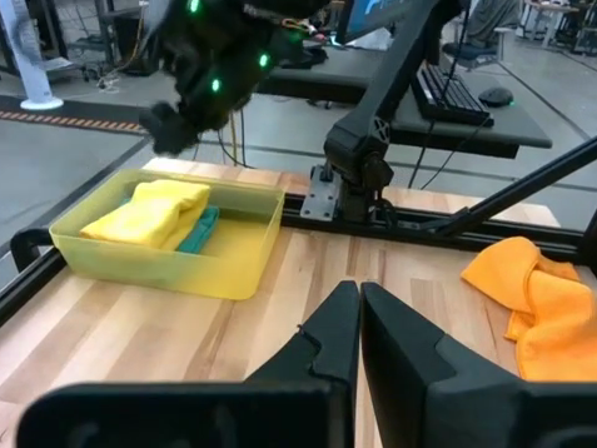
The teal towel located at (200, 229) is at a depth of 23.1in.
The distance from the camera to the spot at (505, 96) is 39.3in.
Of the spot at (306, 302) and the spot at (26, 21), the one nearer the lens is the spot at (306, 302).
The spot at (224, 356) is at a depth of 16.9in.
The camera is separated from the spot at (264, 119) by 134.6in.
